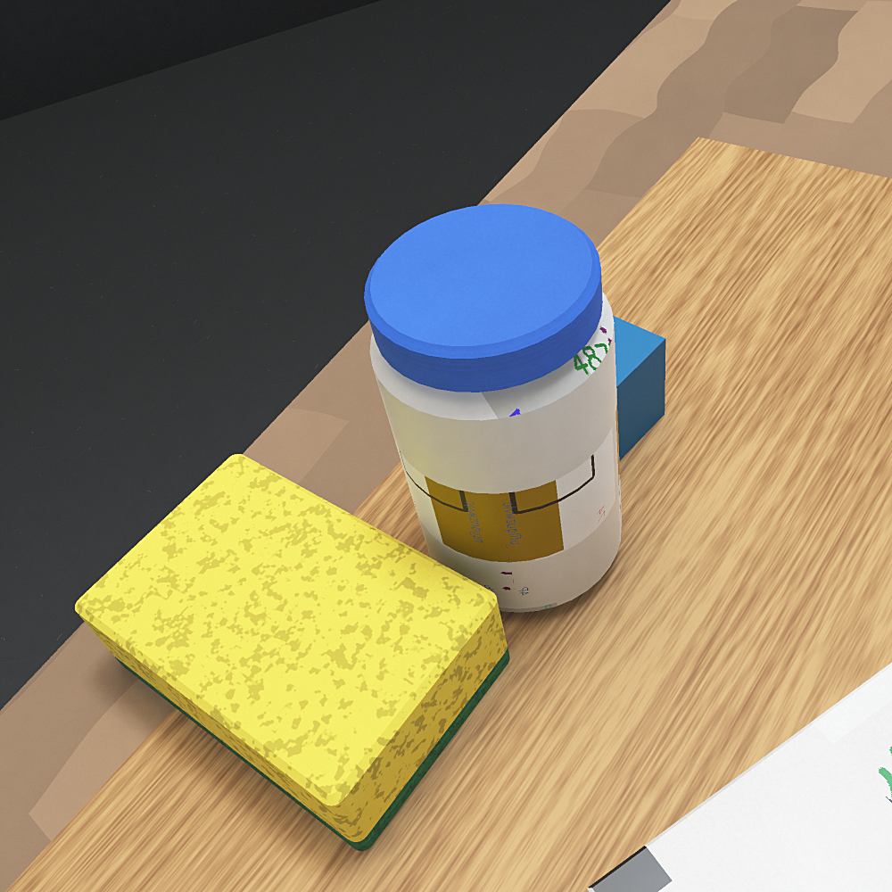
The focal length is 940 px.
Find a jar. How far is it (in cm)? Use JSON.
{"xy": [503, 398], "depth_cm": 22.6}
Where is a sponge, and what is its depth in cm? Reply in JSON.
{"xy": [302, 641], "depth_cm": 26.1}
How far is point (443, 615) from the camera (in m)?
0.260
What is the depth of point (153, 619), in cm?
27.5
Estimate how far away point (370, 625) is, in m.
0.261
